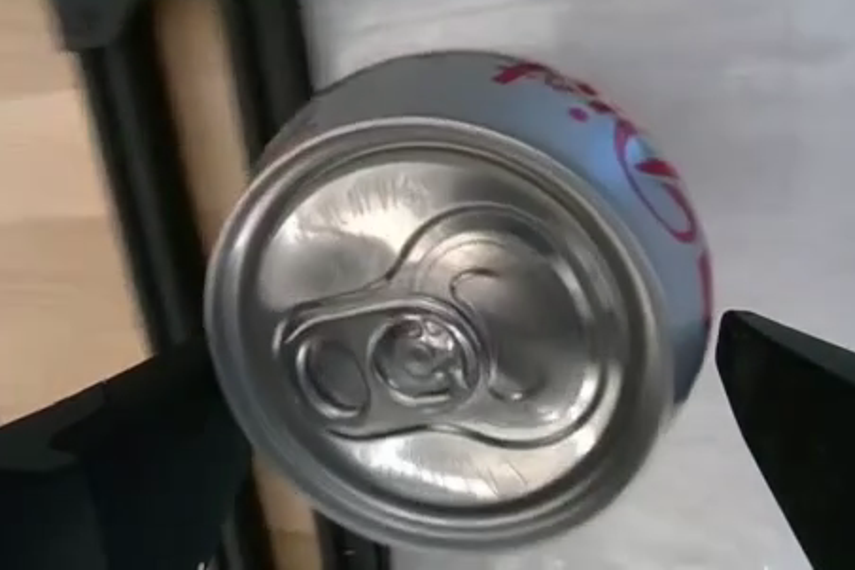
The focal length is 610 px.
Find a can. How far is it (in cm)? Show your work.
Location: (460, 275)
Endpoints: (259, 172), (658, 428)
Span in pixels = sqrt((658 - 259)^2 + (428 - 172)^2) = 474 px
Physical span ≈ 6.2 cm
Depth = focal length * physical span / span in pixels = 610 * 6.2 / 474 = 8.0 cm
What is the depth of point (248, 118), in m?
0.190
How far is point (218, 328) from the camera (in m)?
0.086
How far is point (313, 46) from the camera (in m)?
0.190
